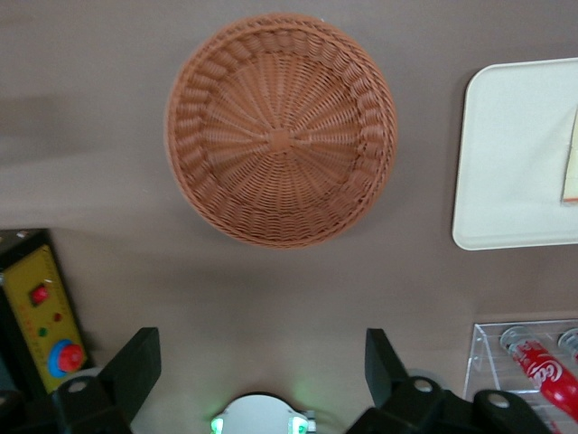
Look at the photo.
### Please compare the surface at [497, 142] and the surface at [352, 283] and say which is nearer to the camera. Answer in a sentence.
It's the surface at [497, 142].

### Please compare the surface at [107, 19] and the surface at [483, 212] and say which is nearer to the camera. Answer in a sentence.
It's the surface at [107, 19].

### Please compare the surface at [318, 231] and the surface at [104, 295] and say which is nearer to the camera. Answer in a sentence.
It's the surface at [318, 231].

